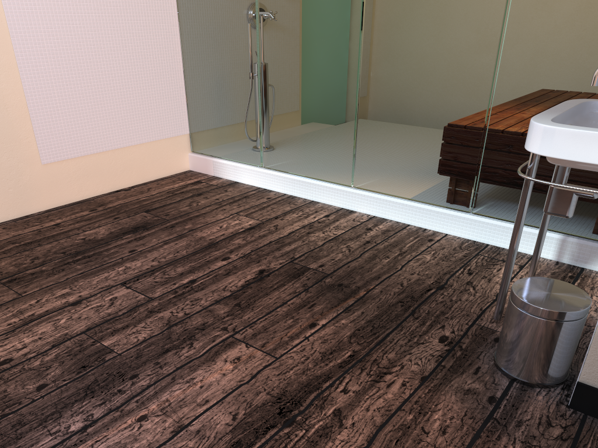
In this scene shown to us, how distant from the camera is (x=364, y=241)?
257cm

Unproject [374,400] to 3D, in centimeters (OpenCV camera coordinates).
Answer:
(22, 46, 153)

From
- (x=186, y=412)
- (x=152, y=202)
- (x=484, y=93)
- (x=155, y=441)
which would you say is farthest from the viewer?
(x=152, y=202)

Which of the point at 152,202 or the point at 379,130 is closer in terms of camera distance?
the point at 379,130

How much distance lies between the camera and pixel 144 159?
3.40m

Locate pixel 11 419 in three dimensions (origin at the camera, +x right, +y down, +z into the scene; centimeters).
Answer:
(-80, 49, 145)

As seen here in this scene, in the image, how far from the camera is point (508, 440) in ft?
4.56

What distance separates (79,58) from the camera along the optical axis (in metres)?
2.87

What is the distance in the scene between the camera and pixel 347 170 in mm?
2922

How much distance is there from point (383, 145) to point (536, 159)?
1.23 meters

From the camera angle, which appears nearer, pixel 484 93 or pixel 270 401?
pixel 270 401

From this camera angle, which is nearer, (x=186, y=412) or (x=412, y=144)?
(x=186, y=412)

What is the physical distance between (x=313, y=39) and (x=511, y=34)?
1028 millimetres

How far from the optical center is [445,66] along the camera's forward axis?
2.39m

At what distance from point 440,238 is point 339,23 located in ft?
3.97

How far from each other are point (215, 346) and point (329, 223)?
3.98 ft

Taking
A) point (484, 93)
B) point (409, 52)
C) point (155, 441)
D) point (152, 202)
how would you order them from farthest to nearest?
point (152, 202) → point (409, 52) → point (484, 93) → point (155, 441)

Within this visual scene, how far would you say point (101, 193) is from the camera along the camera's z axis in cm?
322

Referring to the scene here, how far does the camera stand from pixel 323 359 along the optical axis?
5.57 ft

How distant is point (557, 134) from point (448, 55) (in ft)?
3.71

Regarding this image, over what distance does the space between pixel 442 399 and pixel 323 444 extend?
1.31 feet

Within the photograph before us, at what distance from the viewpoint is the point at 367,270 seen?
7.47 feet

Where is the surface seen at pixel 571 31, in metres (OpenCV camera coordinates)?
(1.07, -0.84, 2.04)
